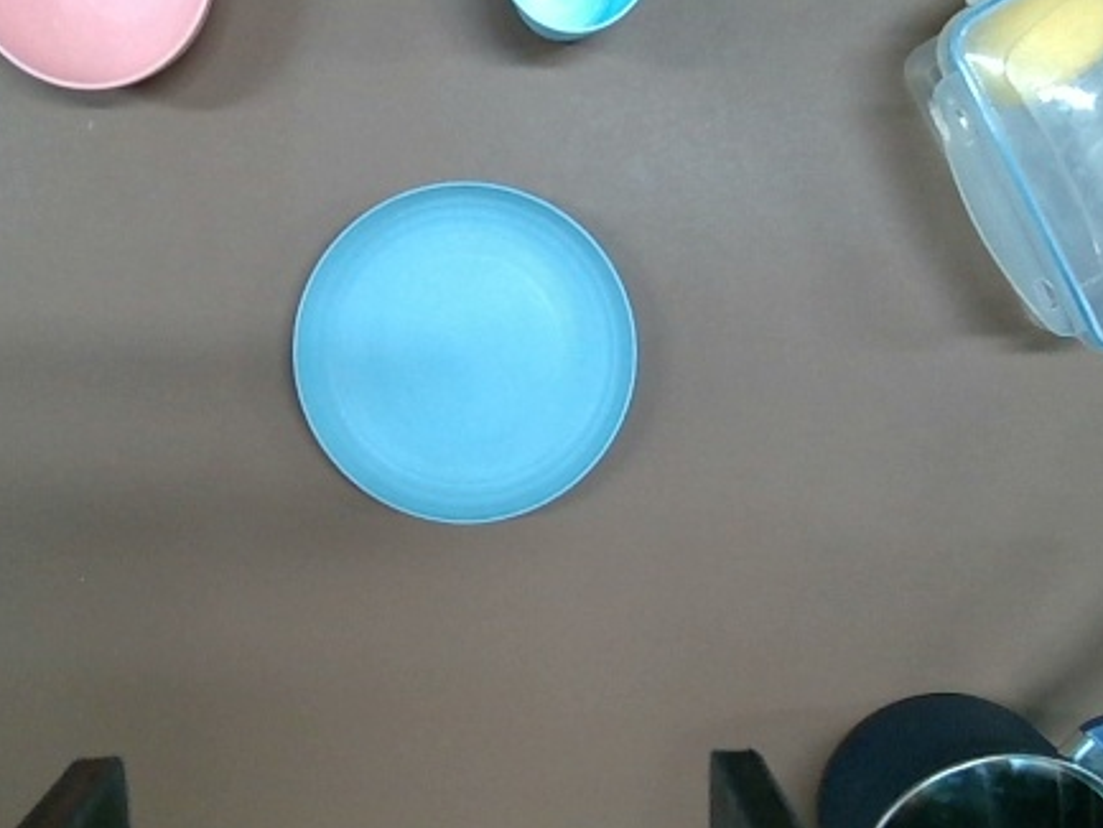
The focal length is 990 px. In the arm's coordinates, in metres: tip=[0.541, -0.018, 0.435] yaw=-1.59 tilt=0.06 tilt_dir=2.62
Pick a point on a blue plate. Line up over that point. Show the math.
Blue plate: at (467, 352)
Where the gripper would land: (482, 385)
Error right in the picture ≈ -0.008 m
Error up in the picture ≈ 0.020 m
Picture right, in the arm's axes = (cos(yaw), sin(yaw)) = (cos(-1.59), sin(-1.59)) = (-0.019, -1.000)
Picture up, in the arm's axes = (-sin(yaw), cos(yaw)) = (1.000, -0.019)
Move = error right × picture right + error up × picture up = -0.008 × (-0.019, -1.000) + 0.020 × (1.000, -0.019) = (0.020, 0.008) m
New position = tip + move = (0.541, -0.018) + (0.020, 0.008) = (0.561, -0.010) m
Distance to move = √(0.020² + 0.008²) = 0.022 m
Lined up already (within 0.02 m)? 0.022 ≥ 0.02, so no
